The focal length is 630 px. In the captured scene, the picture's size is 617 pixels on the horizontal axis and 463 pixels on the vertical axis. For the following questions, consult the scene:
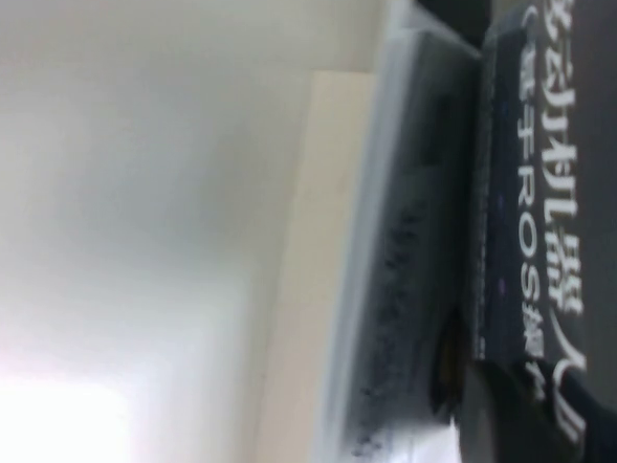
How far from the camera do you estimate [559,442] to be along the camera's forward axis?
8.2cm

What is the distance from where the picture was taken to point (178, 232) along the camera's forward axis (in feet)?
0.593

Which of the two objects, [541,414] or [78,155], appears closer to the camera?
[541,414]

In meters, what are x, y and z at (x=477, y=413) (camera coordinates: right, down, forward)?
(0.026, 0.028, 0.098)

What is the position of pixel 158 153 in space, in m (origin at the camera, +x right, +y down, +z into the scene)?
(-0.040, -0.021, 0.171)

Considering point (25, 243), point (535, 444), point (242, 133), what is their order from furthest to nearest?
point (242, 133) > point (25, 243) > point (535, 444)

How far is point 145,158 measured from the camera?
16.6 cm

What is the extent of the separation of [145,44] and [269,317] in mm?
105

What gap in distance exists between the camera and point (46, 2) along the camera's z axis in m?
0.136

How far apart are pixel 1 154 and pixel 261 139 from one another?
9.3 cm

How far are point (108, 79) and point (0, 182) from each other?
1.48 inches

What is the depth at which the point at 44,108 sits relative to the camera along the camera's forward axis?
13.9 cm

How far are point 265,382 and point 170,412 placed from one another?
47 mm

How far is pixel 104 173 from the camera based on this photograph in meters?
0.155

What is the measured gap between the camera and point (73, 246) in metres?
0.150

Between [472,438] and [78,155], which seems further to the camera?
[78,155]

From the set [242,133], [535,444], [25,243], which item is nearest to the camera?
[535,444]

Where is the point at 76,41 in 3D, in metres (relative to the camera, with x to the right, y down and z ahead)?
(-0.052, -0.043, 0.144)

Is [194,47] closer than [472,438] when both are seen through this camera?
No

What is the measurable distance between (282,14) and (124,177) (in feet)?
0.283

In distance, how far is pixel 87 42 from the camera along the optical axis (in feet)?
0.481

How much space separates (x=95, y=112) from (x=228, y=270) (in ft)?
0.234

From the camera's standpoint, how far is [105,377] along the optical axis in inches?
6.41
